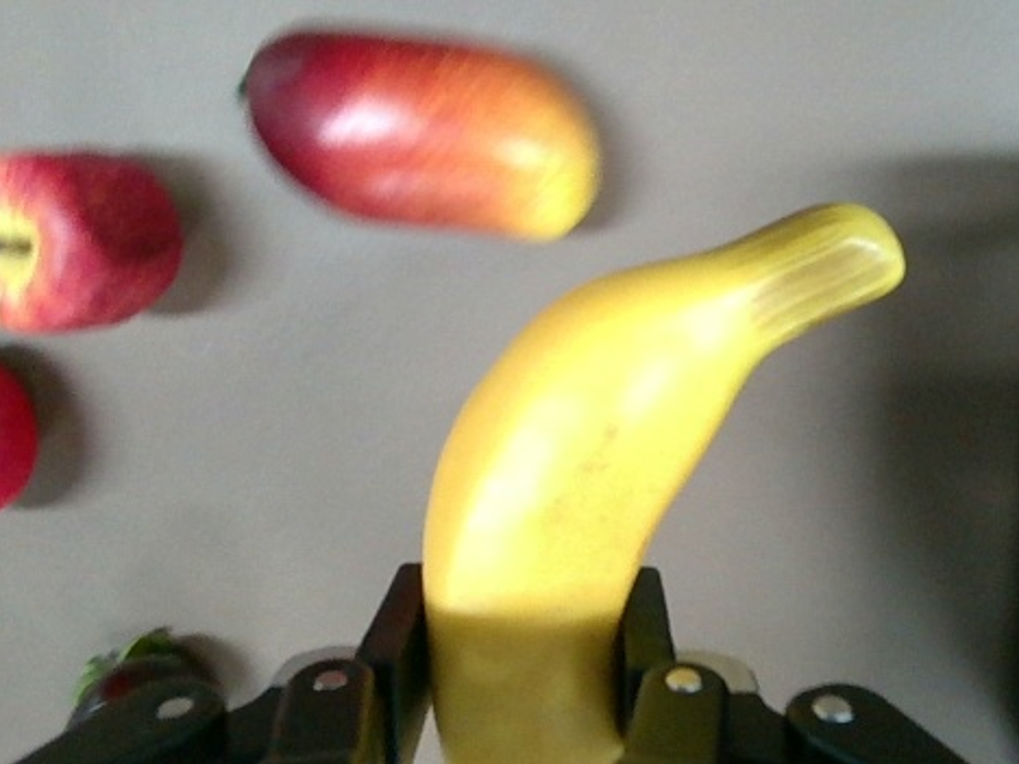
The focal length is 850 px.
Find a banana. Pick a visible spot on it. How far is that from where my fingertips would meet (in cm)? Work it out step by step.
Where the fingertips would meet: pixel (526, 641), depth ≈ 16.4 cm
Banana: pixel (595, 416), depth ≈ 12.7 cm
Ahead = object depth − fingertip depth = 12.7 − 16.4 = -3.7 cm
Right of the fingertips ≈ 1.3 cm
Down from the fingertips ≈ -4.8 cm
Straight-line distance = √(ahead² + right² + down²) = √((-3.7)² + 1.3² + (-4.8)²) = 6.2 cm
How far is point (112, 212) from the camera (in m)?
0.288
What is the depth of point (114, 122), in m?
0.331
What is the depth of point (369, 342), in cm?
33.3
